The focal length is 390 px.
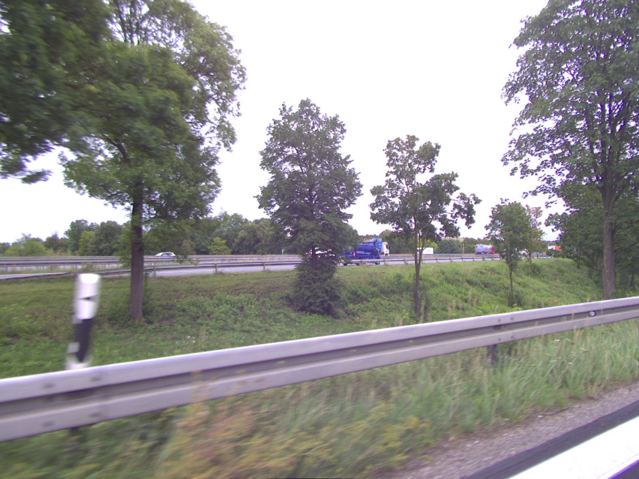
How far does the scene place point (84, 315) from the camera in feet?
51.6

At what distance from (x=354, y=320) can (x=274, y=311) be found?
4.91m

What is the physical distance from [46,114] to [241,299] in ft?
58.7

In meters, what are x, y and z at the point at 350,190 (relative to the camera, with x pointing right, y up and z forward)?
(1.88, 2.84, 23.59)

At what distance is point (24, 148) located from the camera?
655 cm

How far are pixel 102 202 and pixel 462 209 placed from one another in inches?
842

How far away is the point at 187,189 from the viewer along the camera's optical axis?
49.4ft

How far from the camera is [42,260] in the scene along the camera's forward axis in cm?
2631

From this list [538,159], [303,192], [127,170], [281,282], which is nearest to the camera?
[127,170]

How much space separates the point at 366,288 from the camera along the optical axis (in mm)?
29910

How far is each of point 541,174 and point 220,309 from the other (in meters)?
16.6

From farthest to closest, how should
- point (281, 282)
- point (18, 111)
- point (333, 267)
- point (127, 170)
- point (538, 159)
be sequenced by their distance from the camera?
point (281, 282) > point (333, 267) > point (538, 159) > point (127, 170) > point (18, 111)

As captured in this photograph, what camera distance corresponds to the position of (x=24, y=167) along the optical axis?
21.7ft

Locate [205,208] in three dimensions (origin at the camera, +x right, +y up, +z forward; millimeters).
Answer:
(-4802, 1250, 16602)

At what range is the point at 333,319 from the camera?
22.7 m

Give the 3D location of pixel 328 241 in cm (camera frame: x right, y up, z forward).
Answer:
(52, -10, 2274)

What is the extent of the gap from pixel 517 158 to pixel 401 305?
14.4 m

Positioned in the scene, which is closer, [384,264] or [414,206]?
[414,206]

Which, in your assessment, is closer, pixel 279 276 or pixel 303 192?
pixel 303 192

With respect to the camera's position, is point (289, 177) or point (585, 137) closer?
point (585, 137)

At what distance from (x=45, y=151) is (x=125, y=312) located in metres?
11.1

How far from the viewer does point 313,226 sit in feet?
72.2

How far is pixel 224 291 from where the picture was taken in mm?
22426
